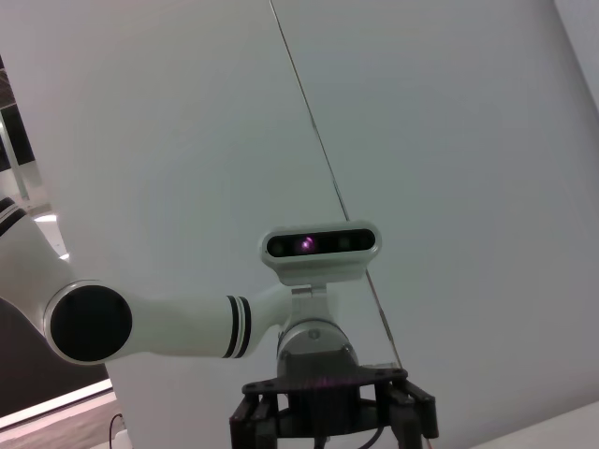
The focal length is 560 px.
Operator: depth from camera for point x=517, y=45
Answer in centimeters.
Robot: 78.4 cm
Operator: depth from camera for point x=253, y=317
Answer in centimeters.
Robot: 53.1 cm
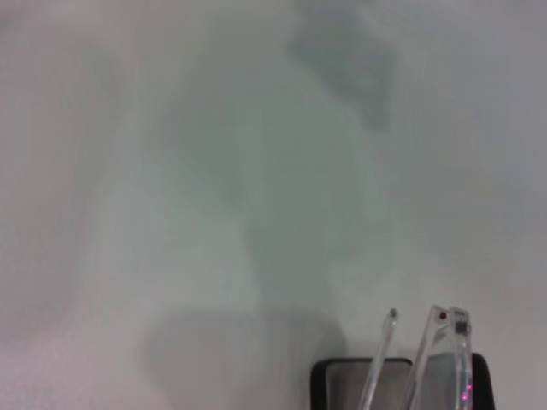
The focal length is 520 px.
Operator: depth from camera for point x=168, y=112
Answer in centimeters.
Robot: 31.8 cm
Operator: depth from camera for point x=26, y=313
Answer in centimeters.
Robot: 25.1 cm
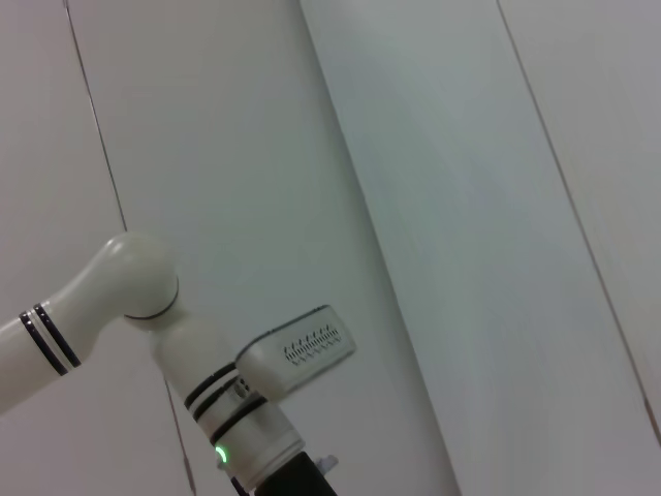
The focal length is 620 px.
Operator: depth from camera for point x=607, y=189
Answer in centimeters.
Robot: 55.3 cm
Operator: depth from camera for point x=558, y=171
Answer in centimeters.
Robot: 59.8 cm
